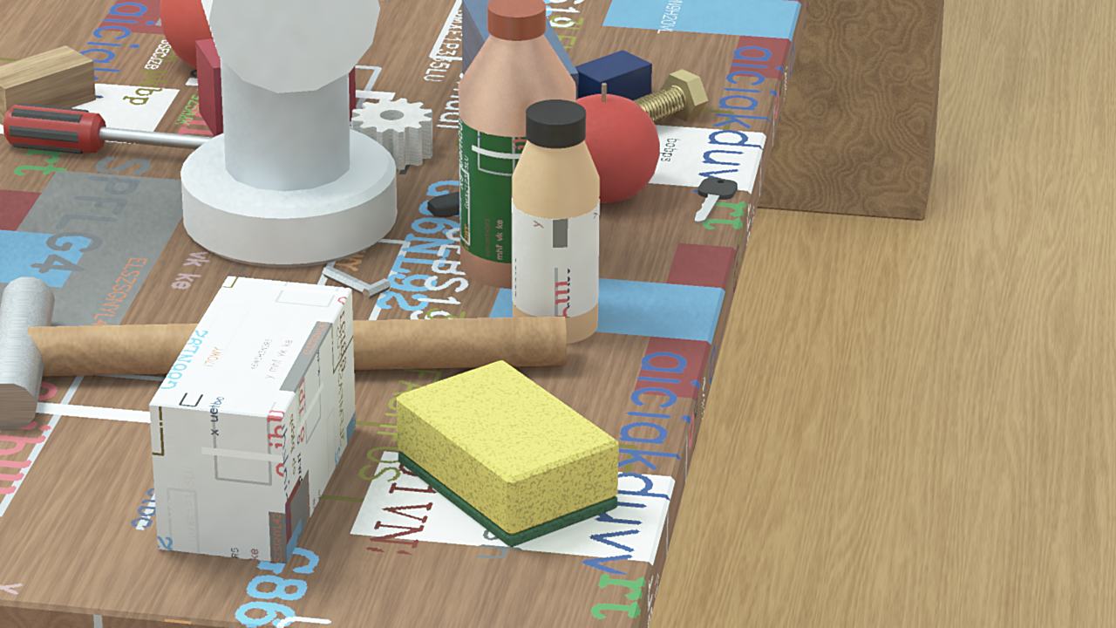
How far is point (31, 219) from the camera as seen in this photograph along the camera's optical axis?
1861mm

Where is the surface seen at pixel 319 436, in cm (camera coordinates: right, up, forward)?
(-11.1, -5.7, 159.2)

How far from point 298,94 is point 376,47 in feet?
0.922

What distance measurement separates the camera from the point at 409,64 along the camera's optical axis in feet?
6.701

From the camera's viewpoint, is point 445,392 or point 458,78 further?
point 458,78

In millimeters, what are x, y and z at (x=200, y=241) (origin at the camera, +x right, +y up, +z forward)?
(-190, 39, 1825)

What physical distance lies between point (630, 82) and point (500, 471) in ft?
1.557

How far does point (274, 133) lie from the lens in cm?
179.8

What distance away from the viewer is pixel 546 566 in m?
1.555

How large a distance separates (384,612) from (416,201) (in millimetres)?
409

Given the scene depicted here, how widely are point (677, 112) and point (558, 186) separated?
0.284 m

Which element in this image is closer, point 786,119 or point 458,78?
point 458,78

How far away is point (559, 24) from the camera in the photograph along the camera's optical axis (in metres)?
2.096

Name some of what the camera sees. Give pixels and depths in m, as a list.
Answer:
- gear [398, 129]: 1.908 m
- hex key [356, 283]: 1.786 m

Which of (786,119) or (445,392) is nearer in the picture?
(445,392)

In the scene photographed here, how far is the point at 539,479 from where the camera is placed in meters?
1.561

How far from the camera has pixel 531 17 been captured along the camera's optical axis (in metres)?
1.737

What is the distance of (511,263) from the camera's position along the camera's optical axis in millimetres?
1785
